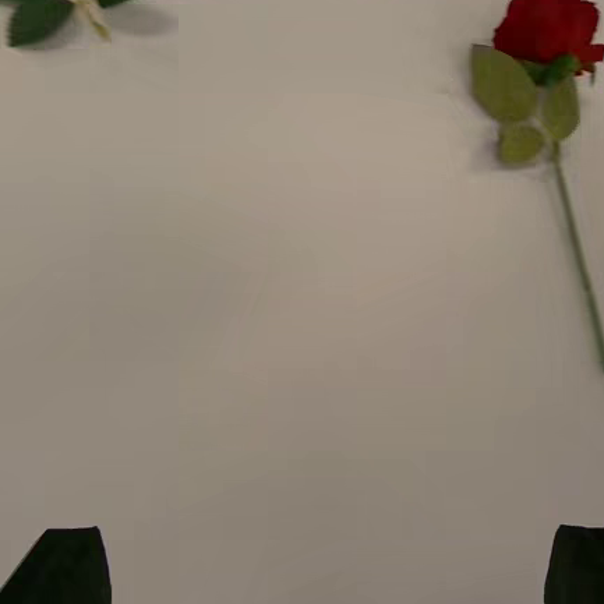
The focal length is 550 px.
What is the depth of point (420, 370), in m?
0.34
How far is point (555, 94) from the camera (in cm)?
43.2
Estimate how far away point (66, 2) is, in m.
0.33
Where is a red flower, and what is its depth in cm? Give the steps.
Pixel: (543, 25)
Opposite edges: (503, 19), (594, 32)
Apparent span = sqrt((594 - 503)^2 + (32 - 19)^2) = 92 px
True span: about 7.6 cm
Depth = focal length * true span / apparent span = 550 * 7.6 / 92 = 45.4 cm
